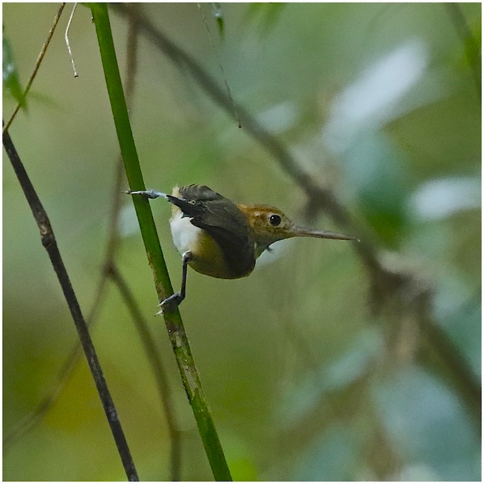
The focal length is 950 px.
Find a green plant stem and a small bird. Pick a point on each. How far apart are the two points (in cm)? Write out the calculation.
Green plant stem: at (155, 249), depth: about 36.0 cm
Small bird: at (225, 233), depth: about 38.7 cm
Difference across the image: about 2.7 cm
Depth difference = 38.7 - 36.0 = 2.7 cm
Total distance = sqrt(difference across the image^2 + depth difference^2) = sqrt(2.7^2 + 2.7^2) = 3.8 cm
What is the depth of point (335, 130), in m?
0.426
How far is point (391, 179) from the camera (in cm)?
42.4
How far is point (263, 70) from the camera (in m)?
0.420
